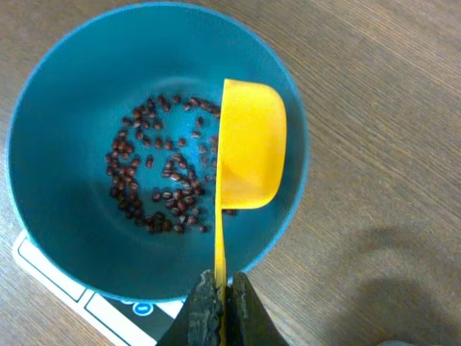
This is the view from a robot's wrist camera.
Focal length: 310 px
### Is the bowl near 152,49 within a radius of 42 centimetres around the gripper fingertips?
Yes

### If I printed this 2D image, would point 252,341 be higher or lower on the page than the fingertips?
Lower

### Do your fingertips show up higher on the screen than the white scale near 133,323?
Yes

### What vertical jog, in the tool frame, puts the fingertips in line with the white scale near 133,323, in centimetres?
down: 13.5

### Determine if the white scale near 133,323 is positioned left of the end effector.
Yes

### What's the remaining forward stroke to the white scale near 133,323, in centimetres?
9.8

